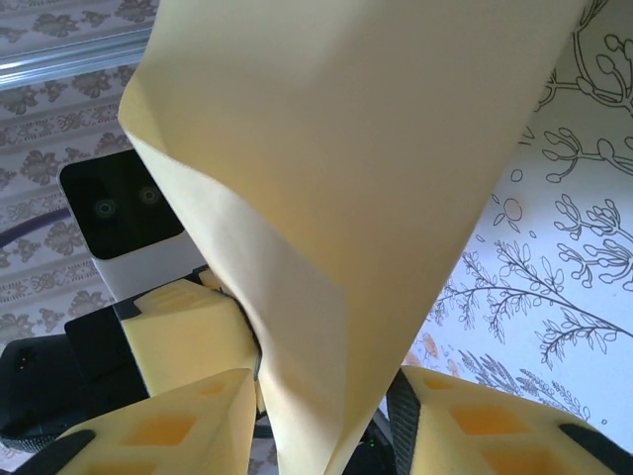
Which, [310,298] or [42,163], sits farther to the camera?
[42,163]

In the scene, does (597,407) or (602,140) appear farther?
(597,407)

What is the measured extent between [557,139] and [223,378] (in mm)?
115

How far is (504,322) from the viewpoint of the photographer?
0.559 feet

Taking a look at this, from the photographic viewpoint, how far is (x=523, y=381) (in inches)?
6.70

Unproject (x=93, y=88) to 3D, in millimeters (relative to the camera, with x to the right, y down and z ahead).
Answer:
(-445, -292, 752)

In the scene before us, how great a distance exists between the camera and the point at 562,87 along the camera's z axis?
0.354ft

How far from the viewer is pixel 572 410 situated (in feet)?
0.476

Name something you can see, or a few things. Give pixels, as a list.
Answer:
- paper (345,148)

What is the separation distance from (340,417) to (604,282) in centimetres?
9.0

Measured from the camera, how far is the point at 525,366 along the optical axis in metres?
0.165

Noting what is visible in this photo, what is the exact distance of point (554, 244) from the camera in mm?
129

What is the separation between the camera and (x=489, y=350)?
0.624ft

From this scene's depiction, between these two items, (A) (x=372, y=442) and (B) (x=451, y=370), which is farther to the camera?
(A) (x=372, y=442)

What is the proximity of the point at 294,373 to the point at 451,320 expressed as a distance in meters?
0.154

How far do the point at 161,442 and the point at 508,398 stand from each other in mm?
62

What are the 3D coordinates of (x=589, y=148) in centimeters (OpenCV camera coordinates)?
(7.5, -2.4, 10.6)

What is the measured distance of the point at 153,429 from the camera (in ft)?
0.225
